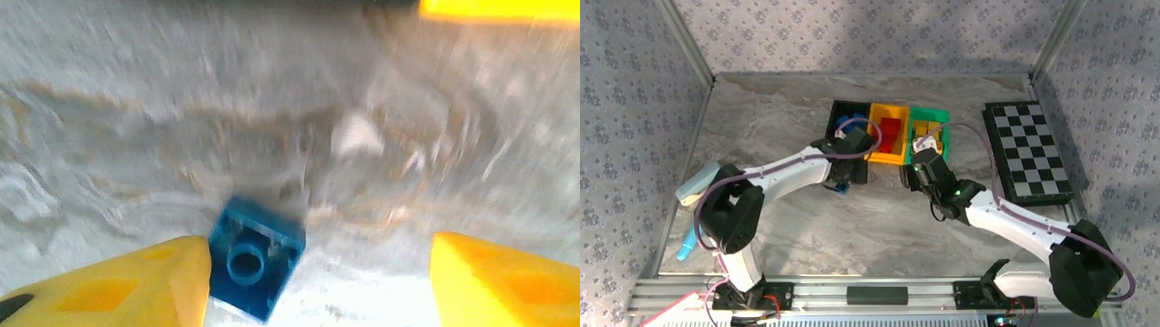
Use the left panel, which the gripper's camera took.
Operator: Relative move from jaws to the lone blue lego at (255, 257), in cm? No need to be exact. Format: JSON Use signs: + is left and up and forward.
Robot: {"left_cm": 2, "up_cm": -3, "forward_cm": 3}
